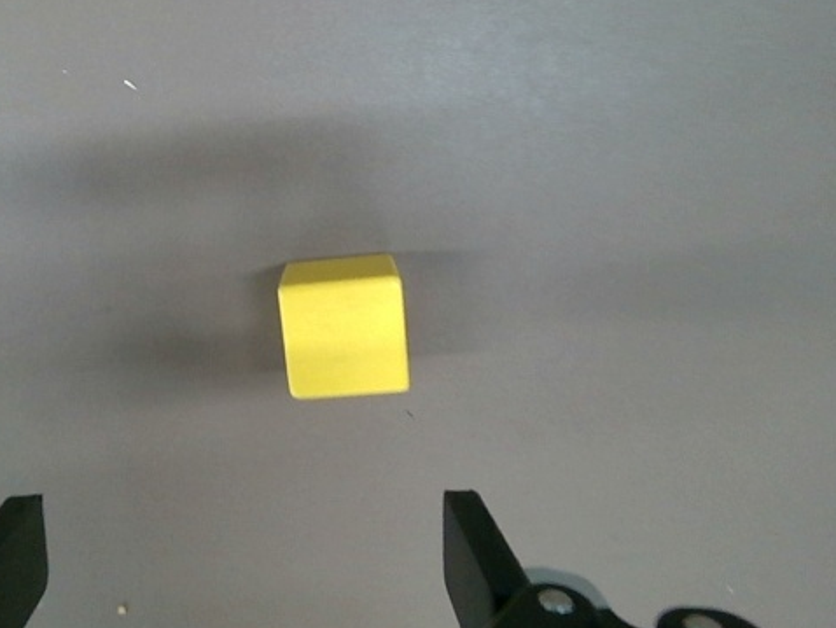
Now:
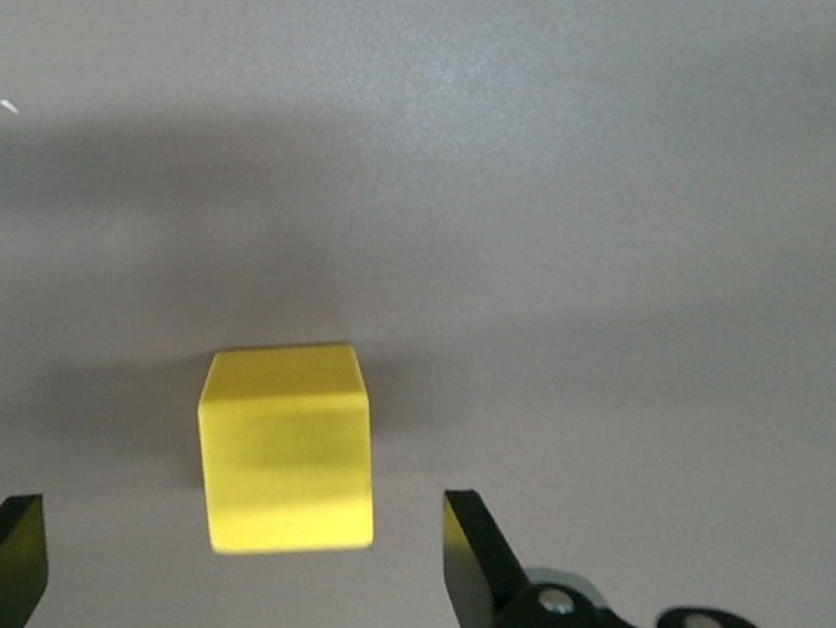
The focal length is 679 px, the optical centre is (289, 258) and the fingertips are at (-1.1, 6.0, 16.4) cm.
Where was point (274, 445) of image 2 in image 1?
[333, 317]
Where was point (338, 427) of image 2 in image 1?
[381, 303]
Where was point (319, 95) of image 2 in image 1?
[359, 62]
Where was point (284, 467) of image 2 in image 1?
[341, 334]
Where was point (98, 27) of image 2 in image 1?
[192, 22]
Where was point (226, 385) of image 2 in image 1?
[296, 277]
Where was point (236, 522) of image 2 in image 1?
[308, 375]
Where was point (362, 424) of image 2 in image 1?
[398, 300]
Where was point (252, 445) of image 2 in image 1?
[317, 317]
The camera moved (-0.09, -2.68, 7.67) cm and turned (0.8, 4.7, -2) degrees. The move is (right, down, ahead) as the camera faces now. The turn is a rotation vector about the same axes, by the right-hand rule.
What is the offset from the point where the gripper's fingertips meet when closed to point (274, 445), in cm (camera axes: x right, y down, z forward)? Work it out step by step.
Match in image 1: (333, 317)
Lens distortion: small
With the camera's turn undone = (333, 317) rotated by (-0.8, -4.7, 2) degrees = (275, 327)
Disparity in y = 327 - 445 = -118 px
Pixels from centre = 327 - 258 = 69 px
Depth = (focal length * move down - pixels from centre * move ahead) / disparity = (679 * (-2.68) - 69 * 7.67) / (-118) = (-1819.72 - 529.23) / (-118) = -2348.95 / (-118) = 19.9 cm
Right of the camera = (x - centre x) * depth / focal length = (274 - 289) * 19.9 / 679 = -0.4 cm
Down from the camera = (y - centre y) * depth / focal length = (445 - 258) * 19.9 / 679 = 5.5 cm
Offset = (right, down, depth) - fingertips = (-0.4, 5.5, 19.9) - (-1.1, 6.0, 16.4) = (0.7, -0.5, 3.5) cm
Is that point where the fingertips would close? no
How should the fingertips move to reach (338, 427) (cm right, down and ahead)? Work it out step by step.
Match in image 1: (381, 303)
Lens distortion: small
With the camera's turn undone = (381, 303) rotated by (-0.8, -4.7, 2) degrees = (323, 314)
Disparity in y = 314 - 427 = -113 px
Pixels from centre = 314 - 258 = 56 px
Depth = (focal length * move down - pixels from centre * move ahead) / disparity = (679 * (-2.68) - 56 * 7.67) / (-113) = (-1819.72 - 429.52) / (-113) = -2249.24 / (-113) = 19.9 cm
Right of the camera = (x - centre x) * depth / focal length = (338 - 289) * 19.9 / 679 = 1.4 cm
Down from the camera = (y - centre y) * depth / focal length = (427 - 258) * 19.9 / 679 = 5.0 cm
Offset = (right, down, depth) - fingertips = (1.4, 5.0, 19.9) - (-1.1, 6.0, 16.4) = (2.5, -1.0, 3.5) cm
Is that point where the fingertips would close? no
